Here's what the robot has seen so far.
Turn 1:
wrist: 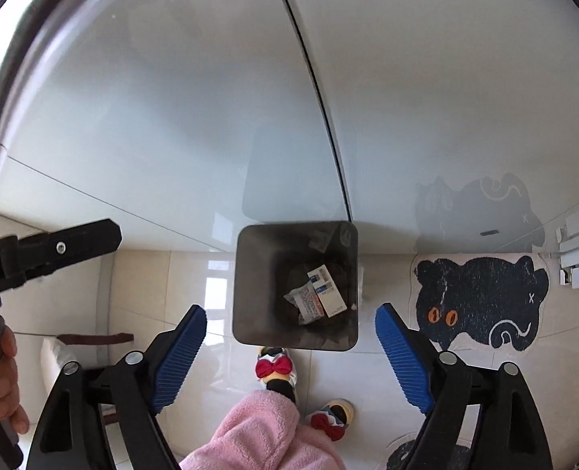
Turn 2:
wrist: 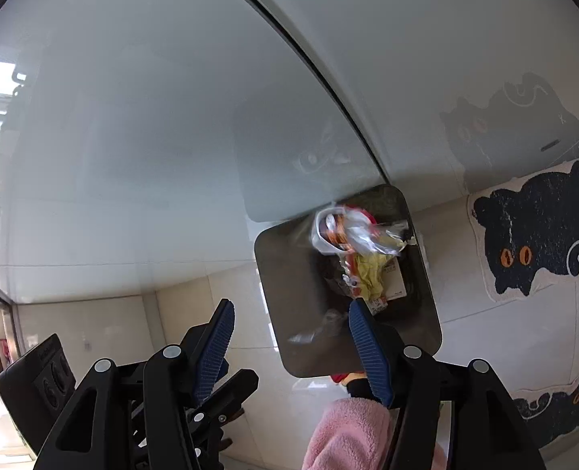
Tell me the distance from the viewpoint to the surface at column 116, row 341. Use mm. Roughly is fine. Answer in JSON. {"value_mm": 855}
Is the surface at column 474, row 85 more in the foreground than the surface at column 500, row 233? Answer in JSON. {"value": true}
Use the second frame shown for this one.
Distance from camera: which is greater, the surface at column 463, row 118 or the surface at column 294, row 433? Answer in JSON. {"value": "surface at column 294, row 433"}
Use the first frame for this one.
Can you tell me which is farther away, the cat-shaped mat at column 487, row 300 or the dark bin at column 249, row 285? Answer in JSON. {"value": "cat-shaped mat"}
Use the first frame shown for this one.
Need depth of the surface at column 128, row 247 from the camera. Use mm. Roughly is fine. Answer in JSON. {"value_mm": 868}
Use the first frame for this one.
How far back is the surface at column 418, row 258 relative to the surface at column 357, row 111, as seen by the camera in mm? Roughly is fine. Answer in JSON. {"value_mm": 504}
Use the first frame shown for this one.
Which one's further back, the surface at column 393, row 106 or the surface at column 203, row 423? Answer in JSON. {"value": "surface at column 203, row 423"}
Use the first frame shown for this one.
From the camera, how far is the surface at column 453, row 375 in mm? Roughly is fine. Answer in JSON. {"value_mm": 59}
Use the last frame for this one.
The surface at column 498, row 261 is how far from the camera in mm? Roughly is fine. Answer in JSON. {"value_mm": 436}
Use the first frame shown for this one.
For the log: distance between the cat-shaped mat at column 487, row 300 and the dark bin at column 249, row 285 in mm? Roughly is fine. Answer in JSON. {"value_mm": 683}
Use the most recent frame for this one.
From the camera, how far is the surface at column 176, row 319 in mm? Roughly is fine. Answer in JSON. {"value_mm": 1021}
